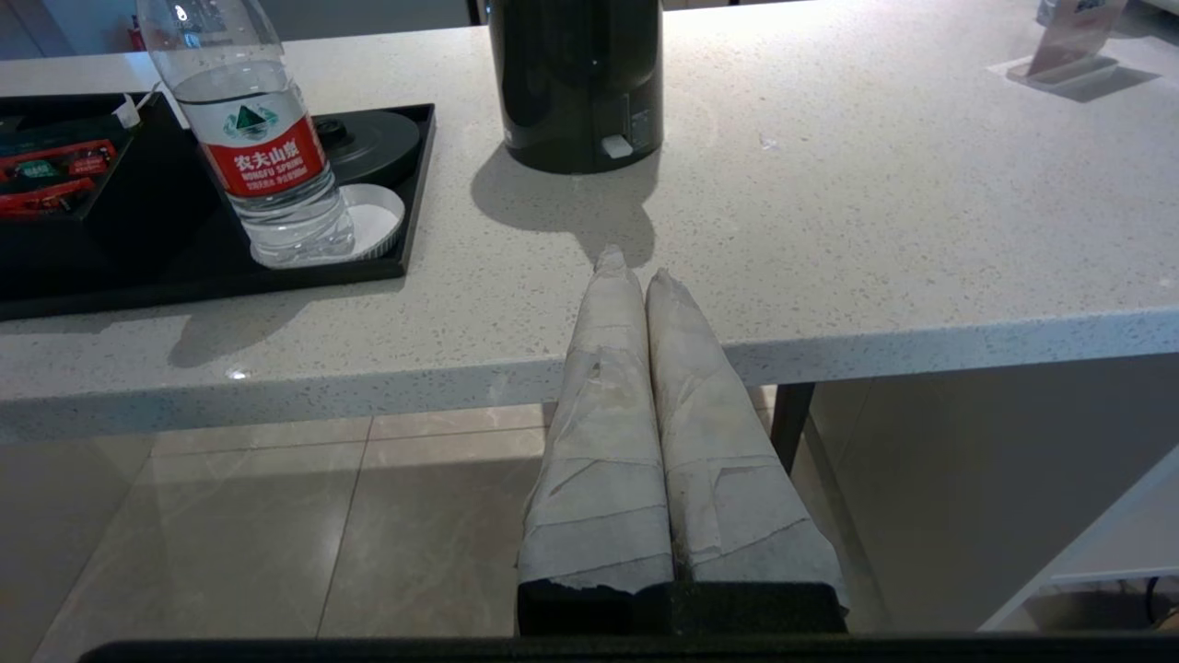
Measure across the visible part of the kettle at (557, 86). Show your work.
Actual size ≈ 11.4 cm
Edges: (498, 87), (662, 86)
Size in pixels = sqrt((662 - 498)^2 + (87 - 86)^2) = 164 px
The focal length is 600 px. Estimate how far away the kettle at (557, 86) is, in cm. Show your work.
Distance = focal length * actual size / size in pixels = 600 * 11.4 / 164 = 41.7 cm
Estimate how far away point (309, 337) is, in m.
0.32
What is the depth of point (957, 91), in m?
0.47
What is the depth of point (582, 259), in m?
0.35
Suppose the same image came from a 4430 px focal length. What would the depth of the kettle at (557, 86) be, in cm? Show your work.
Distance = focal length * actual size / size in pixels = 4430 * 11.4 / 164 = 307.9 cm
